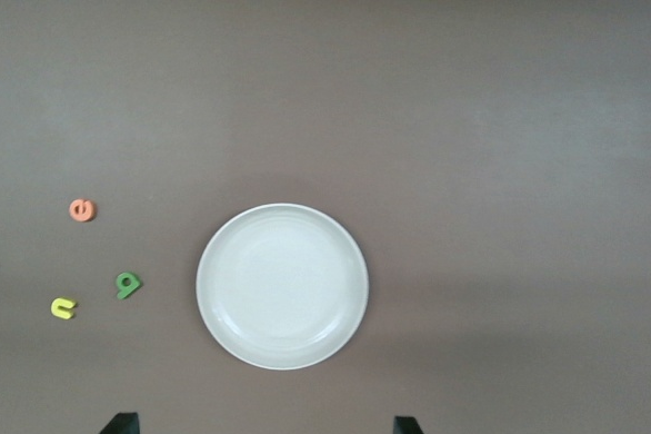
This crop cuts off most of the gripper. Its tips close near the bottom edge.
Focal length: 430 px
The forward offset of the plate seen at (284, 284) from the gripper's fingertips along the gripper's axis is 14 inches.
